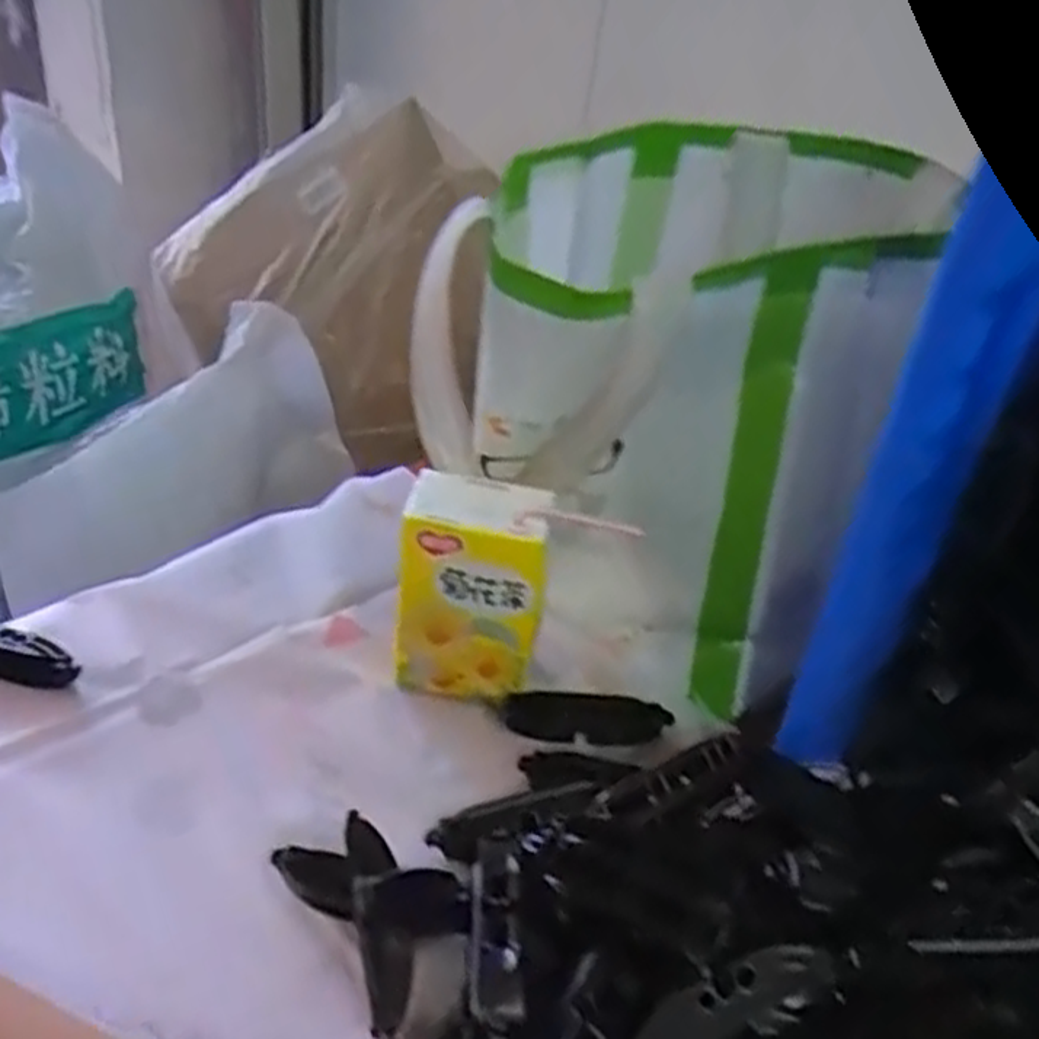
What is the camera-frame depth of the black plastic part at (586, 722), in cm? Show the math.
Opposite edges: (498, 712), (673, 723)
Real span parallel to the image plane ≈ 8.6 cm
Apparent span = √((673 − 498)² + (723 − 712)²) = 175 px
Focal length ≈ 1020 px
Depth = focal length × real span / apparent span = 1020 × 8.6 / 175 = 50.1 cm
